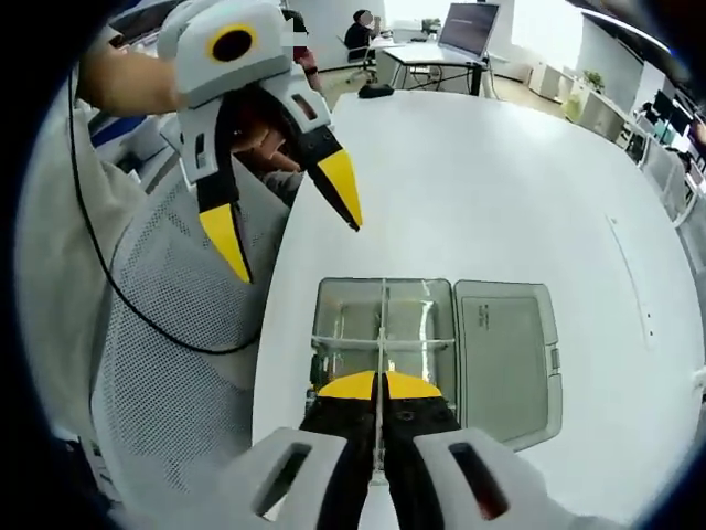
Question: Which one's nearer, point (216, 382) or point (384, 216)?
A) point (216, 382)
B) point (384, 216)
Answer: A

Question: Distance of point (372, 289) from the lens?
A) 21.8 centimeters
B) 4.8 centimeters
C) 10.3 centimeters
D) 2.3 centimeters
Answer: A

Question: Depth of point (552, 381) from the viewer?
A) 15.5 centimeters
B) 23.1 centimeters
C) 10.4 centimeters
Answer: A

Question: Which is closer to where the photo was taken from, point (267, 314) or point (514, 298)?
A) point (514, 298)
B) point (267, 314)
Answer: A

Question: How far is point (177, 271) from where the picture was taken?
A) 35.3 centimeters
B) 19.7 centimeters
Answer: B

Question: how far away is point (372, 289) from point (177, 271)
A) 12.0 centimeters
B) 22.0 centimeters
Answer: B

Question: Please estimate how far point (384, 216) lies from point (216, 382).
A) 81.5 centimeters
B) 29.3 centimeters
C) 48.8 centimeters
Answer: B

